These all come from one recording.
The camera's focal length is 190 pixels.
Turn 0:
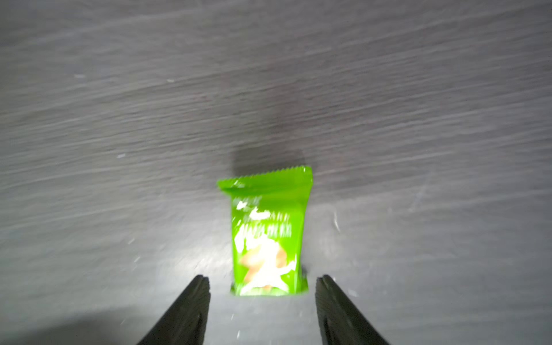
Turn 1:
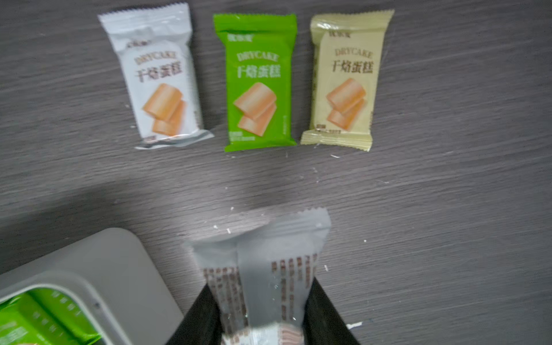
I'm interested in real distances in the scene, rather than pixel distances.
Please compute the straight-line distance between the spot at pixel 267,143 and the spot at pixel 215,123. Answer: approx. 4.4 cm
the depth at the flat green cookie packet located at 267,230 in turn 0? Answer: approx. 11.6 cm
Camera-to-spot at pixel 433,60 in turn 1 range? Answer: approx. 14.7 cm
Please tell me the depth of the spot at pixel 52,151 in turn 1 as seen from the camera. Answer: approx. 15.0 cm
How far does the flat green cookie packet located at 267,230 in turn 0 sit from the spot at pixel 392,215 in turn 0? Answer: approx. 8.2 cm
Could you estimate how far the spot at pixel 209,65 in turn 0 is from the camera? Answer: approx. 11.1 cm
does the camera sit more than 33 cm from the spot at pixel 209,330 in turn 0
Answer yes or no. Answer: no
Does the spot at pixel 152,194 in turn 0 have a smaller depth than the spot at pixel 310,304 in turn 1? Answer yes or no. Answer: no
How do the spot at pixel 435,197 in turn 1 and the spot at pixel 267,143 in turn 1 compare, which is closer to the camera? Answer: the spot at pixel 267,143 in turn 1
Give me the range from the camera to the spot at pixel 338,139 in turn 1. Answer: approx. 14.7 cm
